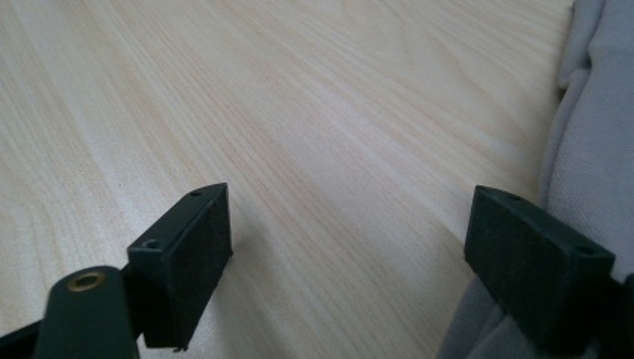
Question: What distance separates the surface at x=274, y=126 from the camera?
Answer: Roughly 12.8 centimetres from the viewpoint.

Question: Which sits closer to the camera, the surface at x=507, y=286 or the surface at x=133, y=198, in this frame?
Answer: The surface at x=507, y=286 is closest.

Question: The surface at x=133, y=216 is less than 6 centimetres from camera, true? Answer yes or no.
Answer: No.

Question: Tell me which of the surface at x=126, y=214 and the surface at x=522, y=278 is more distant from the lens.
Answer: the surface at x=126, y=214

